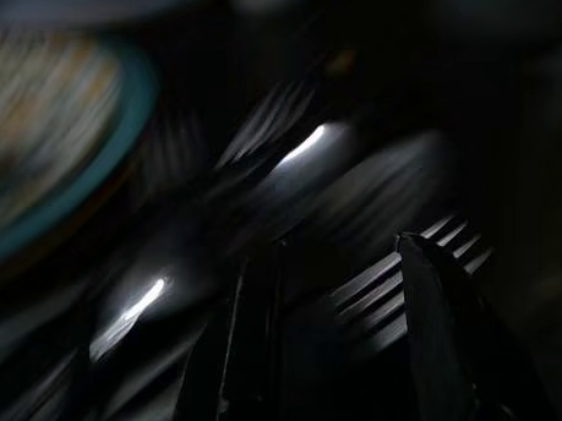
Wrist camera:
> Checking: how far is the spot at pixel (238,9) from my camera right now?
I'd estimate 39.1 centimeters.
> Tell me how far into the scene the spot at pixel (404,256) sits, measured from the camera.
About 10.8 centimeters from the camera.
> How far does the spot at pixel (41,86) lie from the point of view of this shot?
Its depth is about 22.3 centimeters.
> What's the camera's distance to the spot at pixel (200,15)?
I'd say 38.4 centimeters.
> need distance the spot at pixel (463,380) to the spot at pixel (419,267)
~3.1 centimeters
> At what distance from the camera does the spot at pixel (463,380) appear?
Close to 7.0 centimeters.
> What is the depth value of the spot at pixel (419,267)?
9.9 centimeters.
